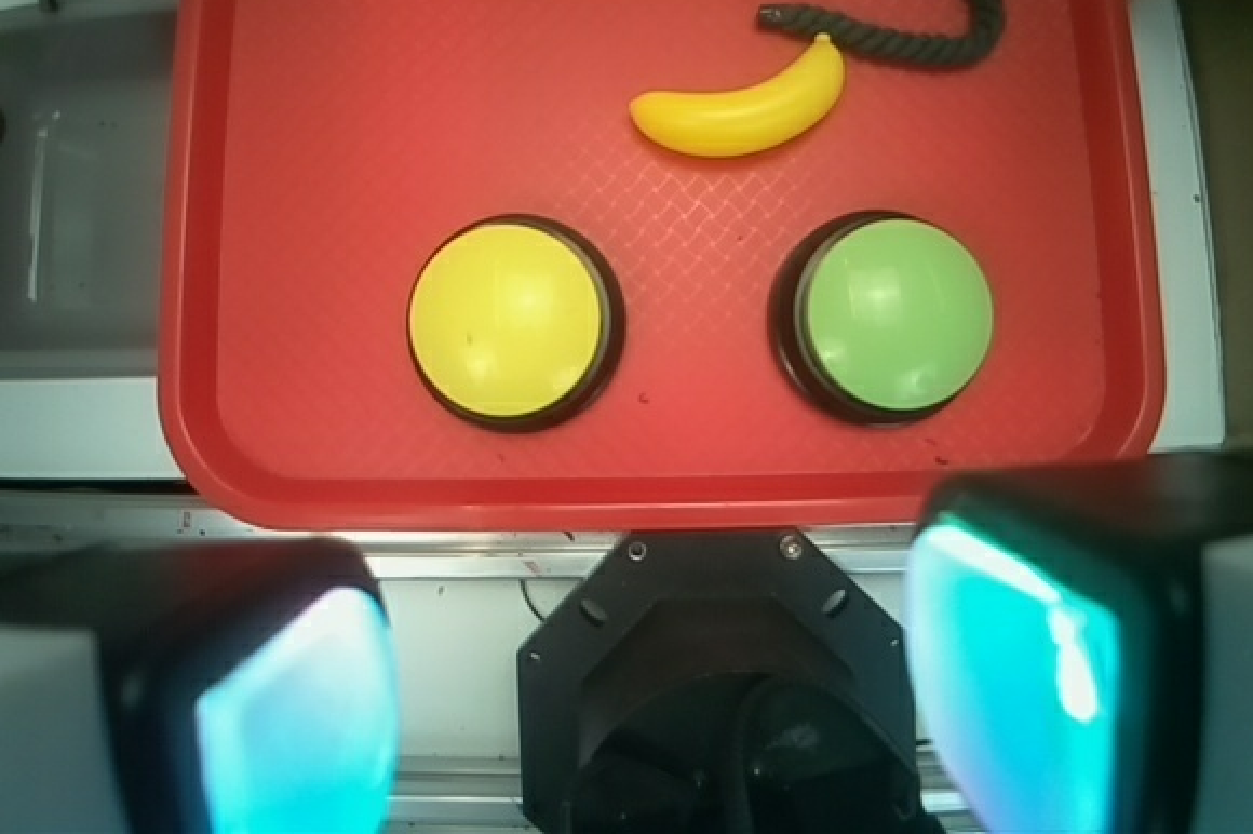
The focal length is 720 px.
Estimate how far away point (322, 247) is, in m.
0.298
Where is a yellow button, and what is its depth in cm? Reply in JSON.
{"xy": [506, 323], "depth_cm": 26.1}
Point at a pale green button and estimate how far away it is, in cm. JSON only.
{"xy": [886, 318], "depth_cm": 26.2}
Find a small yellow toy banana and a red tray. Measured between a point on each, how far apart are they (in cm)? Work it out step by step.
Small yellow toy banana: pixel (744, 113), depth ≈ 28.1 cm
Red tray: pixel (392, 35), depth ≈ 30.6 cm
Difference across the image ≈ 15.6 cm
Depth difference = 30.6 − 28.1 = 2.5 cm
Distance = √(difference across the image² + depth difference²) = √(15.6² + 2.5²) = 15.8 cm
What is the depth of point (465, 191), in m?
0.300
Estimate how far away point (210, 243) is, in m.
0.294
